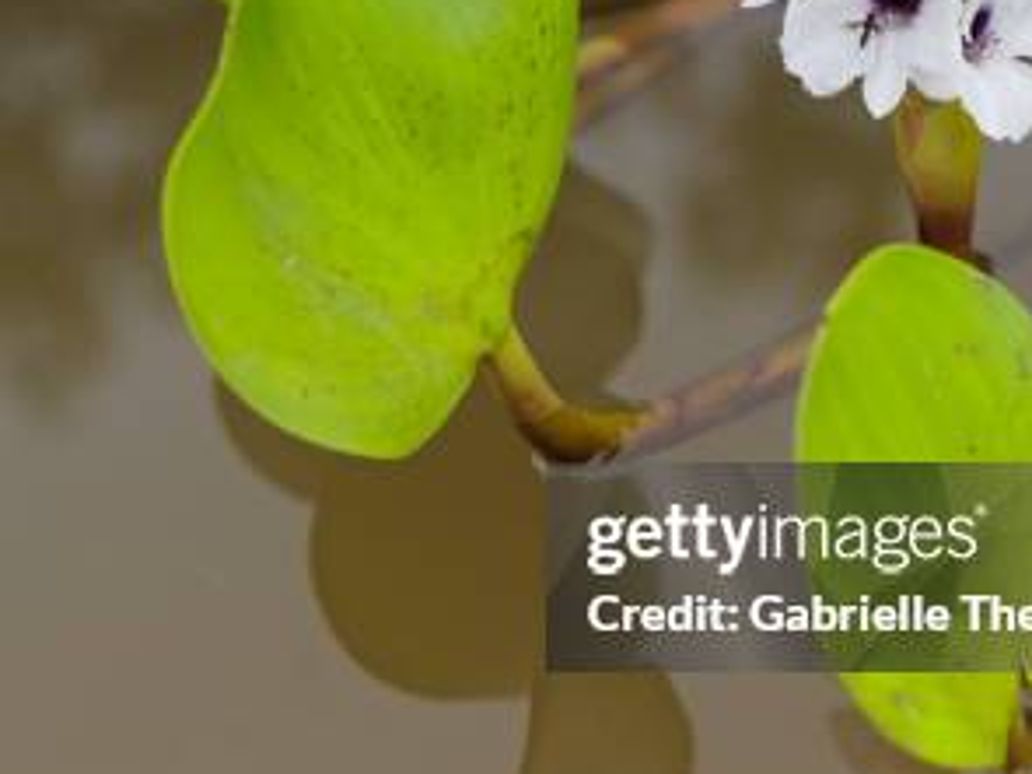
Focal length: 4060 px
Question: What's the straight distance from the green leaf at x=376, y=124 over to the thick green stem at x=939, y=169? (Unit: centimeters) Digits only.
Answer: 8.3

Question: What would you say the width of the thick green stem at x=939, y=169 is? (Unit: centimeters) Digits only.
Answer: 1.1

Question: Depth of the thick green stem at x=939, y=169 from the viewer? (Unit: centimeters) Digits only.
Answer: 57.7

